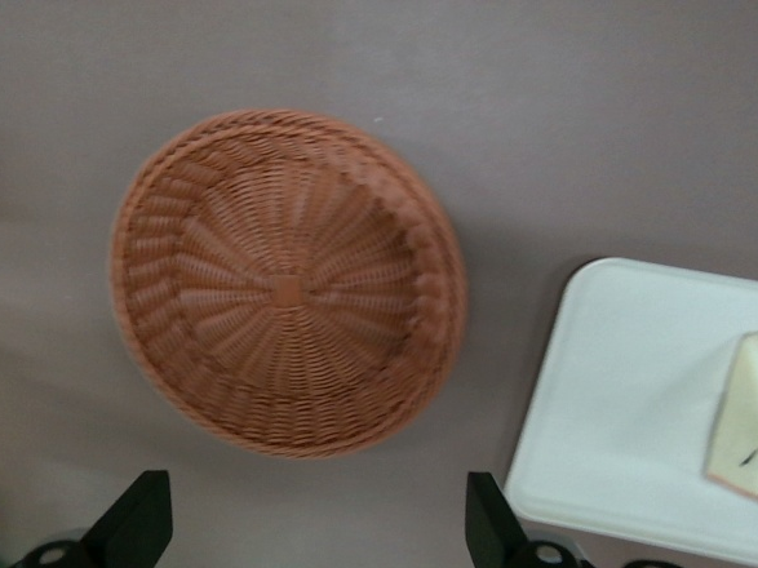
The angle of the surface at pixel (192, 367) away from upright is 36°.
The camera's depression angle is 73°.
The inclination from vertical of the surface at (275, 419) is 34°.
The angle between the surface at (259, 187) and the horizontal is 4°.
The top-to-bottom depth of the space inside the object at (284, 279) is 4.7 cm.
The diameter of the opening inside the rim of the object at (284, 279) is 27.3 cm.
